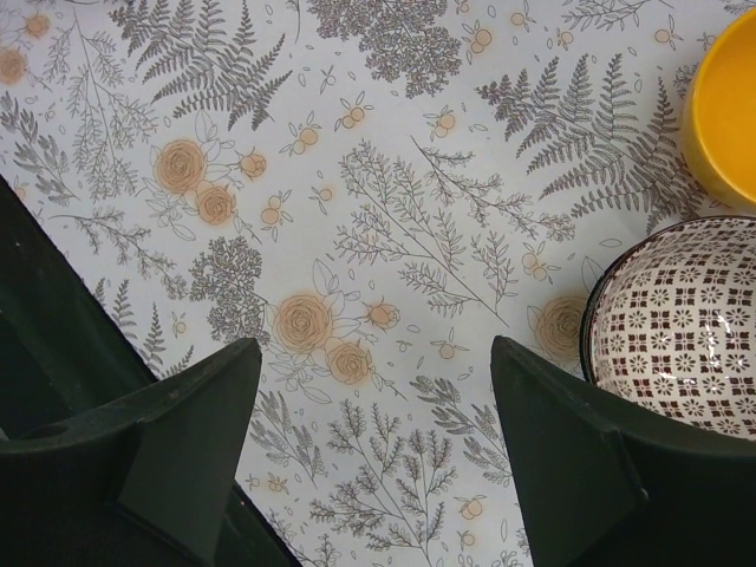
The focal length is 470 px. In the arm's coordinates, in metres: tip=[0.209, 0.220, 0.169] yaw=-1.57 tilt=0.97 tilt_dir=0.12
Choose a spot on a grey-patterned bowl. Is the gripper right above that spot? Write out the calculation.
Grey-patterned bowl: at (667, 337)
Where the gripper would land: (418, 339)
Gap right in the picture ≈ 0.138 m
Gap up in the picture ≈ 0.002 m
Picture right, in the arm's axes = (cos(yaw), sin(yaw)) = (cos(-1.57), sin(-1.57)) = (0.001, -1.000)
Picture up, in the arm's axes = (-sin(yaw), cos(yaw)) = (1.000, 0.001)
Move = gap right · picture right + gap up · picture up = 0.138 · (0.001, -1.000) + 0.002 · (1.000, 0.001) = (0.002, -0.138) m
New position = tip + move = (0.209, 0.220) + (0.002, -0.138) = (0.211, 0.082) m
Length of the move = √(0.002² + (-0.138)²) = 0.138 m
Lined up (within 0.02 m)? 0.138 ≥ 0.02, so no
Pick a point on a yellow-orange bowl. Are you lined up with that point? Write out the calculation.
Yellow-orange bowl: at (717, 132)
Where the gripper would land: (418, 339)
Gap right in the picture ≈ 0.172 m
Gap up in the picture ≈ 0.117 m
Picture right, in the arm's axes = (cos(yaw), sin(yaw)) = (cos(-1.57), sin(-1.57)) = (0.001, -1.000)
Picture up, in the arm's axes = (-sin(yaw), cos(yaw)) = (1.000, 0.001)
Move = gap right · picture right + gap up · picture up = 0.172 · (0.001, -1.000) + 0.117 · (1.000, 0.001) = (0.117, -0.172) m
New position = tip + move = (0.209, 0.220) + (0.117, -0.172) = (0.326, 0.048) m
Length of the move = √(0.117² + (-0.172)²) = 0.208 m
Lined up (within 0.02 m)? 0.208 ≥ 0.02, so no
